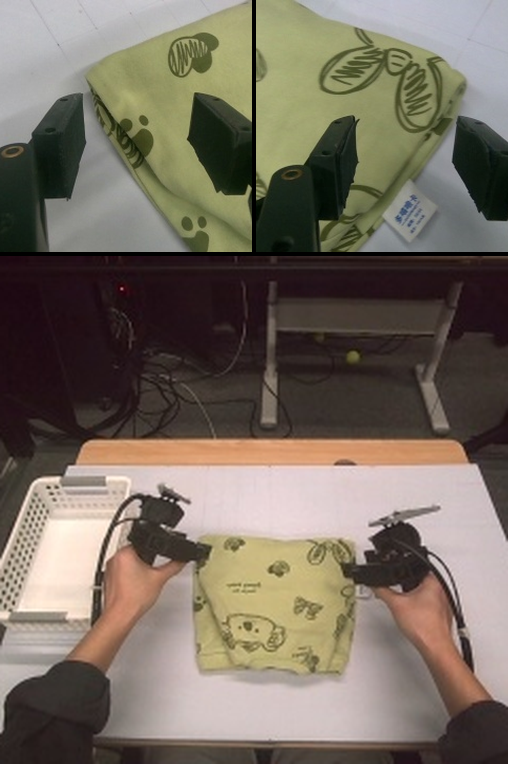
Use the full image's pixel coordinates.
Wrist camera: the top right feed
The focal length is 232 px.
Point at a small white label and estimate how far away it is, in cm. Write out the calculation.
Location: (409, 209)
Edges: (395, 229), (423, 194)
Apparent size = √((423 − 395)² + (229 − 194)²) = 45 px
Real size ≈ 2.5 cm
Depth = focal length × real size ÷ apparent size = 232 × 2.5 ÷ 45 = 12.9 cm
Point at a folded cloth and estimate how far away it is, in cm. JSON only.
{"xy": [269, 106], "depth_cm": 14.6}
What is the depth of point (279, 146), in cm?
13.7
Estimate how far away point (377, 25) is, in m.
0.189
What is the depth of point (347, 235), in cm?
12.7
